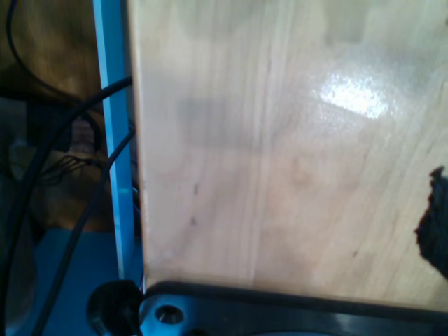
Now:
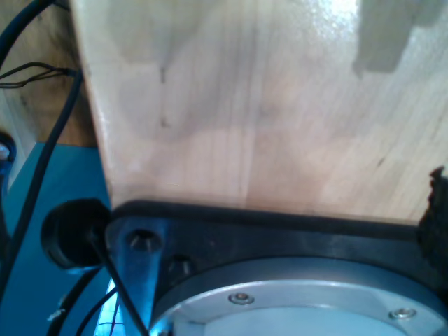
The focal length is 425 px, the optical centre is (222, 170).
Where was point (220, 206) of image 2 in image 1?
[232, 287]
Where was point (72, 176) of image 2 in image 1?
[80, 261]
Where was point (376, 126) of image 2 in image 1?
[348, 227]
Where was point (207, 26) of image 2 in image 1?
[227, 159]
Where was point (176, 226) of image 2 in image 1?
[197, 303]
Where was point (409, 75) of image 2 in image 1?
[367, 192]
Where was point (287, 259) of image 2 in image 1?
[287, 333]
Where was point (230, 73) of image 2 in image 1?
[242, 189]
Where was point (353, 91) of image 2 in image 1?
[329, 202]
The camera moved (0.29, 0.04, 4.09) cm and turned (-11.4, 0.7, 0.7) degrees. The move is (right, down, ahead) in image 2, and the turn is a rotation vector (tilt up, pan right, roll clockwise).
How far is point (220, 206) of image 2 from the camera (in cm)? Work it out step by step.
Match in image 1: (232, 287)
Lens distortion: small
Without the rotation = (232, 287) rotated by (11.4, -0.7, -0.7) degrees = (227, 200)
Shift in x = 227 - 220 = 7 px, too small to triangulate
Depth by eye ≈ 13.3 cm
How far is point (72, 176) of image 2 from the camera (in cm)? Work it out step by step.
Match in image 1: (80, 261)
Lens distortion: small
Without the rotation = (80, 261) rotated by (11.4, -0.7, -0.7) degrees = (78, 177)
Shift in x = 78 - 72 = 6 px, too small to triangulate
Depth by eye ≈ 111.3 cm
